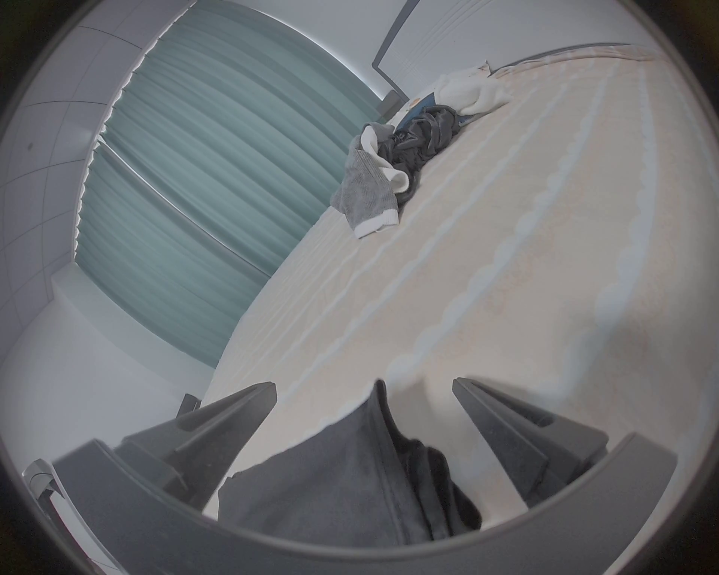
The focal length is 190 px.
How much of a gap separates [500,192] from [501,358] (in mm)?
152

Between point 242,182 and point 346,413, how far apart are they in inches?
65.95

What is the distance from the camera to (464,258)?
5.58 inches

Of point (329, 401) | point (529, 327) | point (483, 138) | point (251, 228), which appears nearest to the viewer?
point (529, 327)

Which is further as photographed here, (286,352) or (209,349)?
(209,349)

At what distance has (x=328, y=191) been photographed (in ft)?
4.627

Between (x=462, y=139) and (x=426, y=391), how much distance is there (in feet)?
1.345

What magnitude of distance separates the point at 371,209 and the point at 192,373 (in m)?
2.762

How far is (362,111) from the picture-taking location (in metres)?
1.159

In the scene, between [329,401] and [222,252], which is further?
[222,252]

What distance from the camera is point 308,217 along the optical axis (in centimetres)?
148.0

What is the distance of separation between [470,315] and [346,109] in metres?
1.697

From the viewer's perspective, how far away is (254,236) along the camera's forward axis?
1462 millimetres

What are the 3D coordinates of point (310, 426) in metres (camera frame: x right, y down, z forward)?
(-0.046, 0.130, 0.157)

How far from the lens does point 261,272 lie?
1.622 m

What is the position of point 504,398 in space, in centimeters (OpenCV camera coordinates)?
(5.9, 4.5, 6.1)

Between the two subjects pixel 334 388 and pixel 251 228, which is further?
pixel 251 228

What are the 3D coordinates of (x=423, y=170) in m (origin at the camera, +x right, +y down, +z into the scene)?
(0.123, -0.223, 0.325)

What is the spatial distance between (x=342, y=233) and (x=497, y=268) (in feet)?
1.280

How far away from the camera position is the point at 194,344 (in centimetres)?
181.3

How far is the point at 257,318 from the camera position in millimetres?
737

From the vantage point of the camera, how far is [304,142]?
1198mm

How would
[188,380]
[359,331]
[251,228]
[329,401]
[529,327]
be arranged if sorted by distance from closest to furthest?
[529,327] < [329,401] < [359,331] < [251,228] < [188,380]
